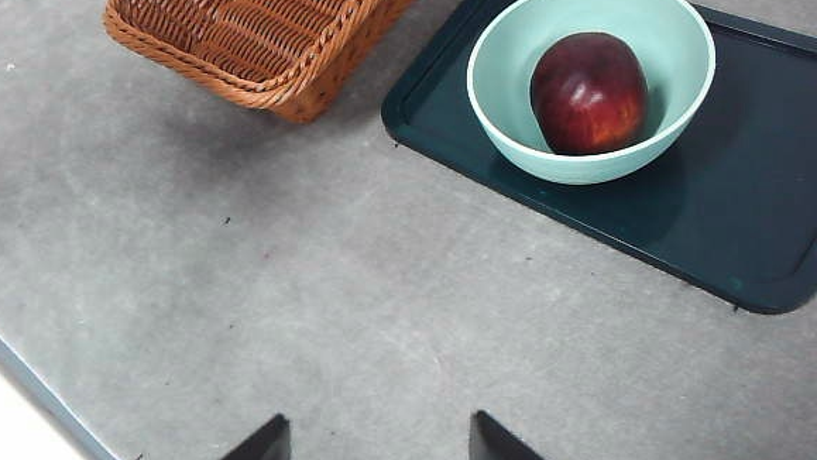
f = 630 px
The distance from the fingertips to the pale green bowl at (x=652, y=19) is 12.2 inches.
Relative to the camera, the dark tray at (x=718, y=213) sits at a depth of 13.1 inches.
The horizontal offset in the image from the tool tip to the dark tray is 7.0 inches to the right.
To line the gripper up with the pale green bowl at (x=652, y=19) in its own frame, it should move 5.7 inches to the right and 3.1 inches up.
